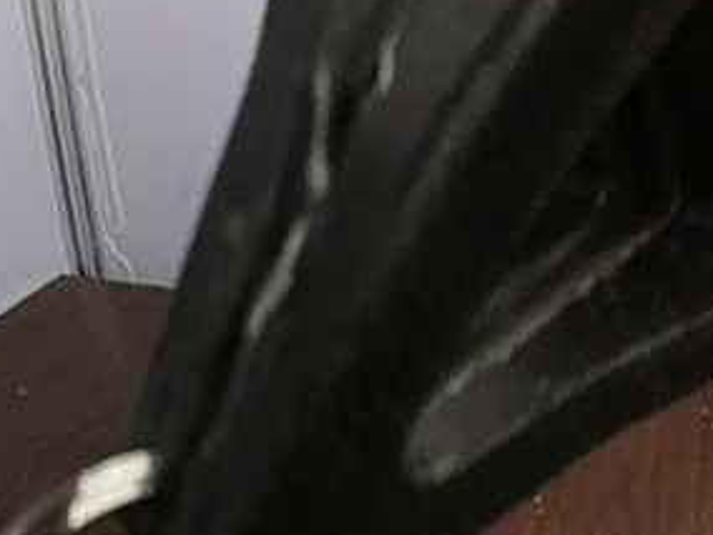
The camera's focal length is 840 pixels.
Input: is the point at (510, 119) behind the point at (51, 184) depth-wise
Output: No.
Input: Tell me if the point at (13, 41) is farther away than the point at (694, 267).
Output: Yes.
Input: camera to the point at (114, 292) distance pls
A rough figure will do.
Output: 85 cm.
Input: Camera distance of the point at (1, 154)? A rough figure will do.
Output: 81 cm.
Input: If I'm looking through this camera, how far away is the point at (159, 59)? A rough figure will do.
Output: 82 cm.
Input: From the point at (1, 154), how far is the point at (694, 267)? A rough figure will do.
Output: 84 cm.
